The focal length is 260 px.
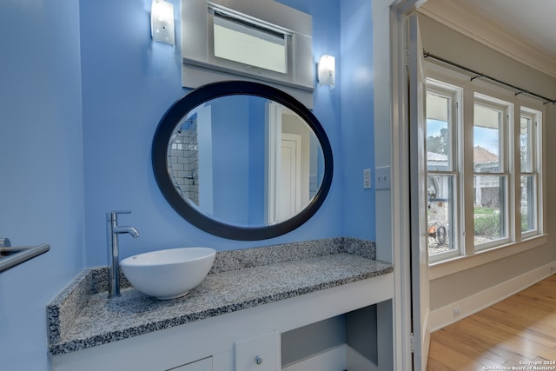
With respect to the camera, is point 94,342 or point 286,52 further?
point 286,52

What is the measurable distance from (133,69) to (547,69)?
441 centimetres

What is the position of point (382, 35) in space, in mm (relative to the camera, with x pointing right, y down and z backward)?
(578, -830, -1417)

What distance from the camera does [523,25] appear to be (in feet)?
7.84

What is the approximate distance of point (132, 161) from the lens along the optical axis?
1.18m

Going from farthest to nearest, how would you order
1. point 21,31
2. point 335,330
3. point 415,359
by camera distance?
point 335,330, point 415,359, point 21,31

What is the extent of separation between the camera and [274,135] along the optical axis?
5.08ft

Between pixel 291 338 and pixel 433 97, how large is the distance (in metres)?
2.19

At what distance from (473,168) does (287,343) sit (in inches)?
85.6

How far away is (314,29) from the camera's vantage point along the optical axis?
65.6 inches

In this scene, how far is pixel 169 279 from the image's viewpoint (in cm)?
90

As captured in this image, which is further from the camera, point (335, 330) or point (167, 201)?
point (335, 330)

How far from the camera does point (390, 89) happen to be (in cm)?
138

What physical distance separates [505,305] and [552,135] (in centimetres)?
232

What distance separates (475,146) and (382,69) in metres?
1.80

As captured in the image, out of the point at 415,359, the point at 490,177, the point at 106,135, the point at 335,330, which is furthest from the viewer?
the point at 490,177

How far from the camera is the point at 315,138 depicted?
1.66m

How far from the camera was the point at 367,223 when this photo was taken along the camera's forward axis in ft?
5.04

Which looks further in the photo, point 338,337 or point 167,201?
point 338,337

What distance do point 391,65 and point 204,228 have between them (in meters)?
1.32

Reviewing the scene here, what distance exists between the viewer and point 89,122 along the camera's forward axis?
1106 millimetres

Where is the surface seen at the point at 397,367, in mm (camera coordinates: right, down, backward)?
(628, 954, -1349)

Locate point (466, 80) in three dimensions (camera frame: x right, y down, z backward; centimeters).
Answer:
(166, -92, -225)
